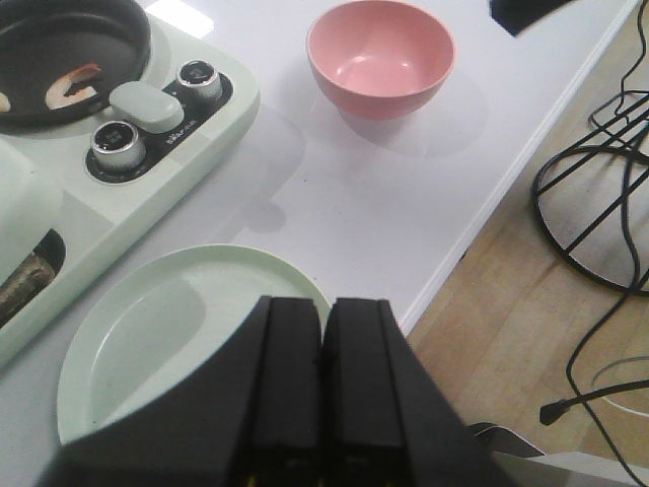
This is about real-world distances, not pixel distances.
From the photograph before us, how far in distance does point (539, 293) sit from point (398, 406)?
1333mm

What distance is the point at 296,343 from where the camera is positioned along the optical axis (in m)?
0.096

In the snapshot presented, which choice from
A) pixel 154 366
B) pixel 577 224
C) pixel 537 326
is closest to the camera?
pixel 154 366

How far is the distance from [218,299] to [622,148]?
60.29 inches

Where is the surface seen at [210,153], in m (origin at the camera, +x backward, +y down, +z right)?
(-0.389, -0.053, -0.090)

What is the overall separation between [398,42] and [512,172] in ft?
0.558

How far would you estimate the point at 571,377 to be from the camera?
1.173 metres

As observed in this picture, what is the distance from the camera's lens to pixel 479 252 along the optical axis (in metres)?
1.349

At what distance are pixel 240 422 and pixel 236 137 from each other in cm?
36.1

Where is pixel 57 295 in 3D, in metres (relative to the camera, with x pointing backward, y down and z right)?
(-0.323, 0.048, -0.173)

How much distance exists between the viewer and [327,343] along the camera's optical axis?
0.340ft

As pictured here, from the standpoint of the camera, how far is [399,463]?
7.0 cm

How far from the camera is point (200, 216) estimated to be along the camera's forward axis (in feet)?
1.362

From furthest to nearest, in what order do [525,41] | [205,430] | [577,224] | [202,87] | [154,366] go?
[577,224] → [525,41] → [202,87] → [154,366] → [205,430]

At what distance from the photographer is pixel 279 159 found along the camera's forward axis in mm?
452

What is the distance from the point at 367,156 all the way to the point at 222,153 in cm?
13.3

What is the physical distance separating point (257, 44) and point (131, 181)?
24.8 cm

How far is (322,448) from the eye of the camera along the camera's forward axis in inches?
2.88

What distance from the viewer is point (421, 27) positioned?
478mm

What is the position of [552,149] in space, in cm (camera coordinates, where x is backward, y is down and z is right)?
(-154.0, -21.9, 69.7)

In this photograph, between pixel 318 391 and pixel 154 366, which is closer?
pixel 318 391

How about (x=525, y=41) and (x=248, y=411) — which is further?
(x=525, y=41)

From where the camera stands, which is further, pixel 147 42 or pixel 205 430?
pixel 147 42
